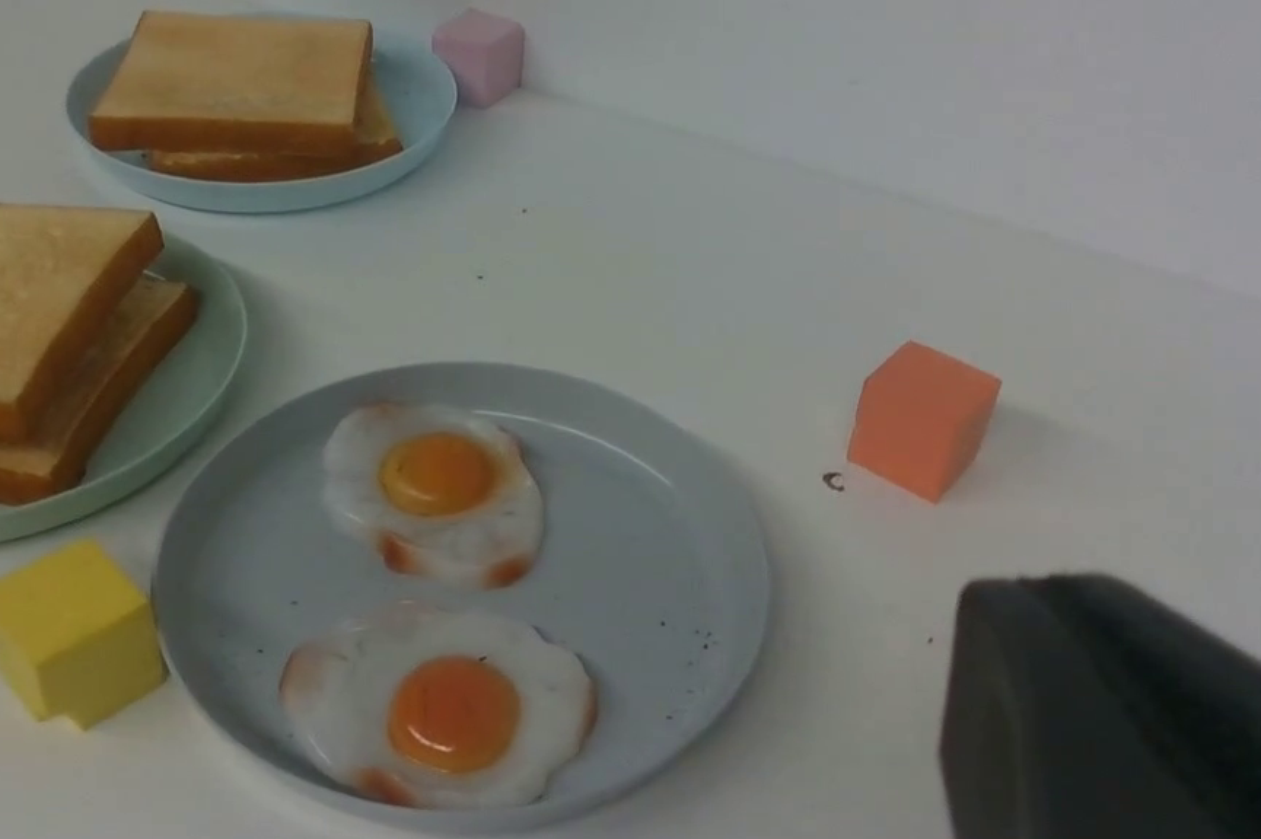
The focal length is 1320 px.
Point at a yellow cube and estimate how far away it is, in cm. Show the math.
Location: (64, 609)
Edges: (36, 561), (112, 712)
Size in pixels = √((112 - 36)² + (712 - 561)²) = 169 px
Real size ≈ 4.8 cm
Depth = focal length × real size / size in pixels = 1320 × 4.8 / 169 = 37.5 cm
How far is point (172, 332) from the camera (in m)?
0.513
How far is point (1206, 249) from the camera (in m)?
0.570
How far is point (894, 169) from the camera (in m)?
0.626
